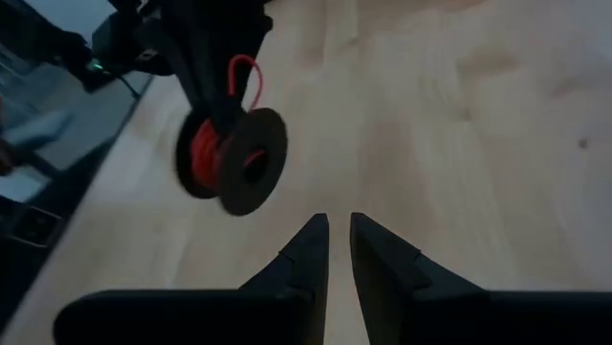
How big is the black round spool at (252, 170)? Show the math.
True size: about 6.6 cm
Opposite edges: (248, 213), (258, 109)
Size in pixels = sqrt((258 - 248)^2 + (213 - 109)^2) = 104 px
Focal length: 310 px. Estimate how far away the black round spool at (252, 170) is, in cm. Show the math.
Distance = focal length * true size / size in pixels = 310 * 6.6 / 104 = 19.7 cm
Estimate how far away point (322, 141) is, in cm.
28.8
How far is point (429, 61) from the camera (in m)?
0.283
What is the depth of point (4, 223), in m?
0.378
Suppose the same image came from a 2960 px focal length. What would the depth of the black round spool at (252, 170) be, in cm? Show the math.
Distance = focal length * true size / size in pixels = 2960 * 6.6 / 104 = 187.8 cm
